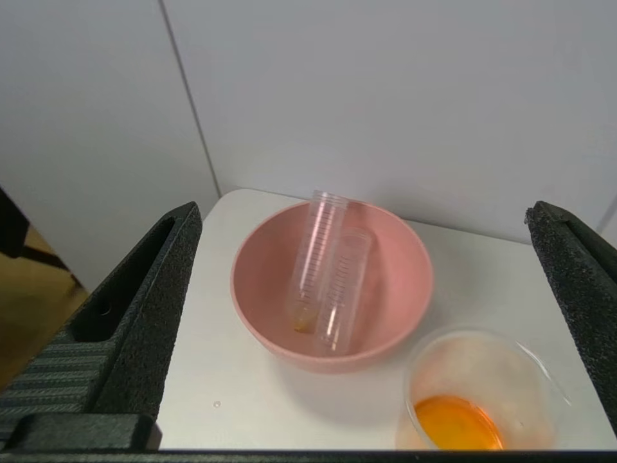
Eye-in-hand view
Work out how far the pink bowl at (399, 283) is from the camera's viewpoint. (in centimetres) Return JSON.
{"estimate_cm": 34.4}
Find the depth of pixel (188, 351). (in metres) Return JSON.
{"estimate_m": 0.366}
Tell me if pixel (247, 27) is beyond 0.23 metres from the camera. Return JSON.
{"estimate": true}
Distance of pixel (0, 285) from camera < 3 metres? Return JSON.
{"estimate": true}
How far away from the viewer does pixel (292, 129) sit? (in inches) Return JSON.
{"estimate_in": 15.9}
